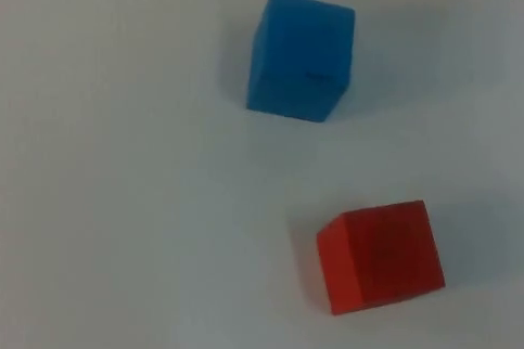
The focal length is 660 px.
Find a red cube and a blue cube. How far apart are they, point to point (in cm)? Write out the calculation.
Red cube: at (381, 256), depth ≈ 34.2 cm
Blue cube: at (299, 57), depth ≈ 35.9 cm
Difference in the image plane ≈ 11.4 cm
Depth difference = 35.9 − 34.2 = 1.7 cm
Straight-line distance = √(difference in the image plane² + depth difference²) = √(11.4² + 1.7²) = 11.5 cm
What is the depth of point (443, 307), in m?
0.393
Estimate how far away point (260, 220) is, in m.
0.382
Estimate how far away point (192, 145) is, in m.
0.384
